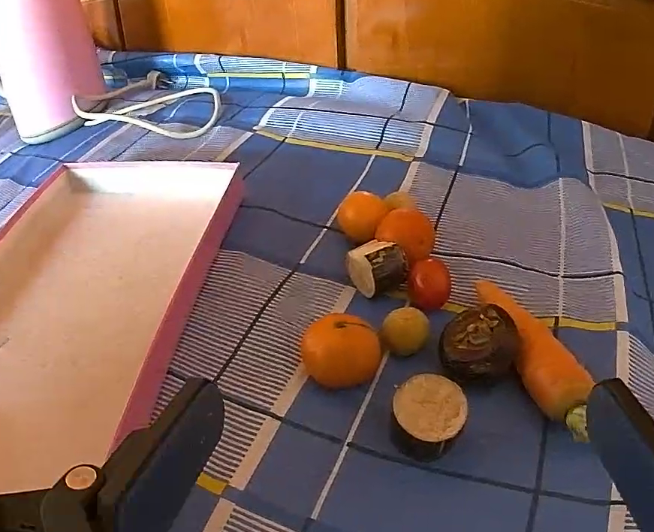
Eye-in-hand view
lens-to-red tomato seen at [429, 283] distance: 26.7 cm
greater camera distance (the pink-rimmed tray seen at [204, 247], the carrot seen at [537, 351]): the pink-rimmed tray
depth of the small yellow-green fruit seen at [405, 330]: 24.4 cm
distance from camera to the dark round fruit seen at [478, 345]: 22.4 cm
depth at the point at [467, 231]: 32.7 cm
